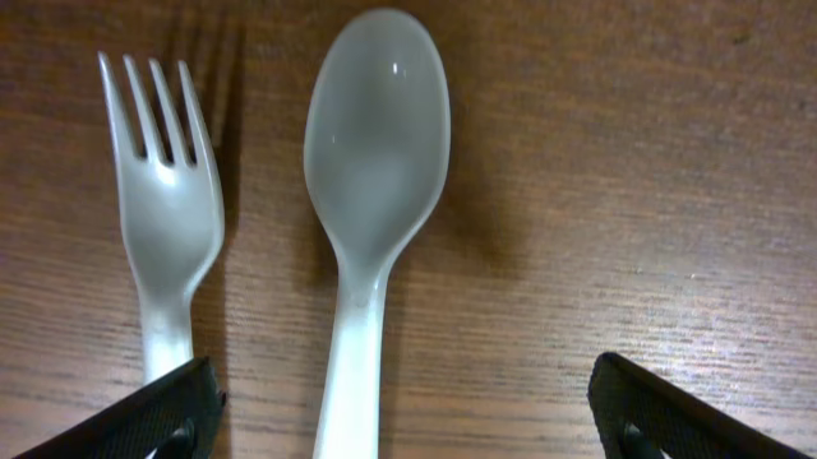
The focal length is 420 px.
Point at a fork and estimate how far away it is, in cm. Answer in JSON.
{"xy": [171, 204], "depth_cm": 10.3}
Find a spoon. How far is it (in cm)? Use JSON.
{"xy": [378, 121], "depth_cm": 9.6}
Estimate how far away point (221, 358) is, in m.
0.123
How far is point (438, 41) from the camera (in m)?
0.095
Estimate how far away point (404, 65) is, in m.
0.092
